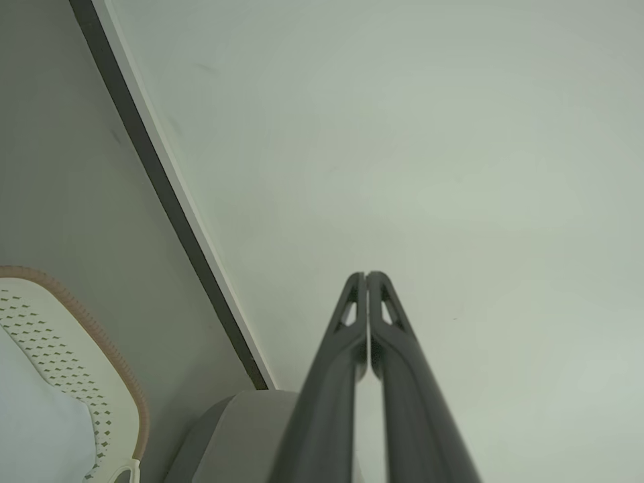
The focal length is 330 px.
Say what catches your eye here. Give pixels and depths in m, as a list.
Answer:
- basket [74, 362]: 0.422 m

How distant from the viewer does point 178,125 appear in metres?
0.65

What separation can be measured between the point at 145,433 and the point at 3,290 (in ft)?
0.78

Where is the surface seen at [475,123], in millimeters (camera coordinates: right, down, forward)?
(268, -206, 549)

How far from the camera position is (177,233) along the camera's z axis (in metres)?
0.77

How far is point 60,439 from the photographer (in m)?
0.42

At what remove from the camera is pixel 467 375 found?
0.85m

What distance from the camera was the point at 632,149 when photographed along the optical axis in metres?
0.51

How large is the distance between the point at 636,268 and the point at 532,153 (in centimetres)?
36.8

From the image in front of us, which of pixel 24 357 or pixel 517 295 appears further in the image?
pixel 517 295

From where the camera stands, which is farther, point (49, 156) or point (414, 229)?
point (414, 229)

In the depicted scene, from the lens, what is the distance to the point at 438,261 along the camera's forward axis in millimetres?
692

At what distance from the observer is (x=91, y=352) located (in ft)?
1.35

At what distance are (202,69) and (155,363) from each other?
0.56 metres

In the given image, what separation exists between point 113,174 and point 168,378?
415mm

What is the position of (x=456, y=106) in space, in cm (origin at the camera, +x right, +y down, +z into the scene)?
(23.0, -23.1, 54.3)

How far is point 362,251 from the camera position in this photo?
0.72 meters

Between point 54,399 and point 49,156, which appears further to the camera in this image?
point 49,156
